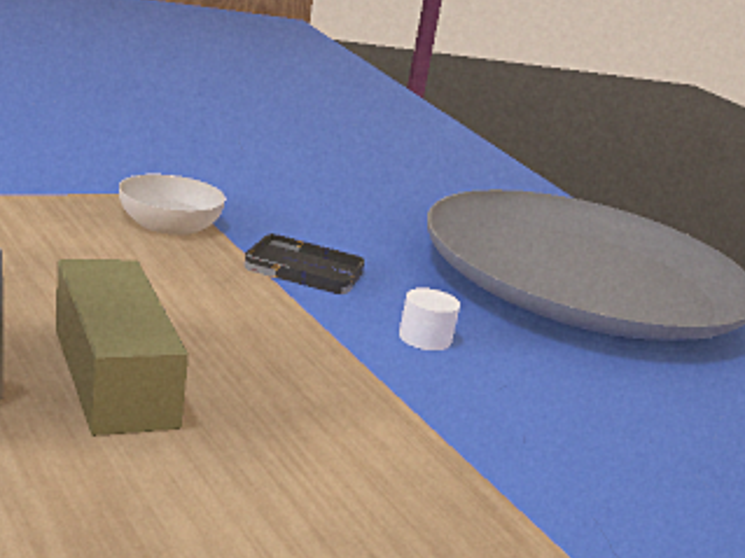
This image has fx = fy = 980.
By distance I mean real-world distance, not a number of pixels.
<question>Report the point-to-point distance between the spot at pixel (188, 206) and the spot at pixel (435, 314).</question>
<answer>about 246 mm</answer>
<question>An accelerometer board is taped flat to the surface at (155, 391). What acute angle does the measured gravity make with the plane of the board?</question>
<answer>about 0°</answer>
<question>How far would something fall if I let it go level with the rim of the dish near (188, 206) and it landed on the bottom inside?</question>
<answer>about 18 mm</answer>
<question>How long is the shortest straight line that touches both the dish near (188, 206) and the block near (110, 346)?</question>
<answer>about 141 mm</answer>
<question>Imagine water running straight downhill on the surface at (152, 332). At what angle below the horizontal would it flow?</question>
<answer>about 0°</answer>
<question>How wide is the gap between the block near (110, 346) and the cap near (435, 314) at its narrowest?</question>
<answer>about 162 mm</answer>
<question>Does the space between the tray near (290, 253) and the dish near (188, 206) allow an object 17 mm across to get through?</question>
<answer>yep</answer>
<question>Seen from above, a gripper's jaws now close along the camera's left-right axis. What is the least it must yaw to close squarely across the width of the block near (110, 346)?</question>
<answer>about 27°</answer>
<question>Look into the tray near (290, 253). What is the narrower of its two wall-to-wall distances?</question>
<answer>about 50 mm</answer>
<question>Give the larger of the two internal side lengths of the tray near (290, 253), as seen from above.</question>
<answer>about 71 mm</answer>
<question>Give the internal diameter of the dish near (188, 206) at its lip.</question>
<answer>about 72 mm</answer>
